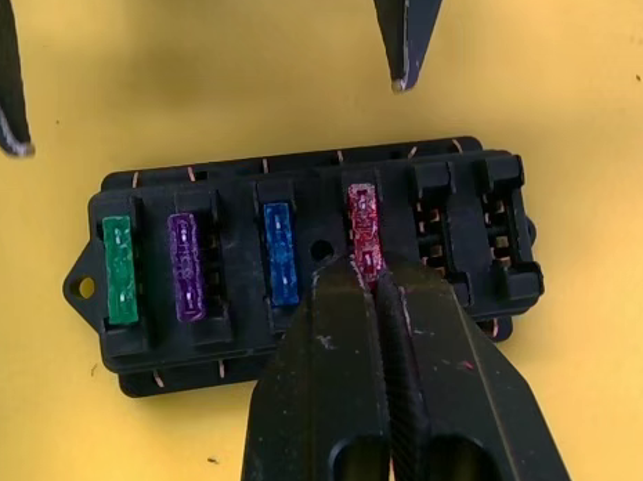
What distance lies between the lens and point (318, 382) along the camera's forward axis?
63 millimetres

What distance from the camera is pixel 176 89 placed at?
0.458 feet

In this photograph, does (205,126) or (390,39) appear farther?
(205,126)

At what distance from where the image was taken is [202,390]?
12.9cm

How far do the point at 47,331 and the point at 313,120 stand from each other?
0.085 meters

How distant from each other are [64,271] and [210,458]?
0.058 m

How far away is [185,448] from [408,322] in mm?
82

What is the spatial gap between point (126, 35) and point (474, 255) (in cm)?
10.8

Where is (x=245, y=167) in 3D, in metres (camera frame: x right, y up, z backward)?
(-0.019, 0.018, -0.130)

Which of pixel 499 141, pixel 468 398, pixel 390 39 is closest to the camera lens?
pixel 468 398

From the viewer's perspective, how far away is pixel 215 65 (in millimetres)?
141

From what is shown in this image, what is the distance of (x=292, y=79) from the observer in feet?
0.464

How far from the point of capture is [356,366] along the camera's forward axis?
6.5 cm

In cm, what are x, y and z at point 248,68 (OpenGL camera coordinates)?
(-2.0, 4.6, -14.1)

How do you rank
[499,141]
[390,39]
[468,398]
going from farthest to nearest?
[499,141], [390,39], [468,398]

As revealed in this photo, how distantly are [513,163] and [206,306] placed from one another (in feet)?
0.246

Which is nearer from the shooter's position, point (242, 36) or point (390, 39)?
point (390, 39)

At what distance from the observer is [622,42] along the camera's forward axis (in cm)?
14.6

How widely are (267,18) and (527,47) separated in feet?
0.235

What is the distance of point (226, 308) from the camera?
0.380ft

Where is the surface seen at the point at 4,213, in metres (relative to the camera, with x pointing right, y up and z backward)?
(-0.080, 0.007, -0.132)

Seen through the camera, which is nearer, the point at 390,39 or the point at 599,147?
the point at 390,39

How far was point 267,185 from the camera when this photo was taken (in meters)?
0.119
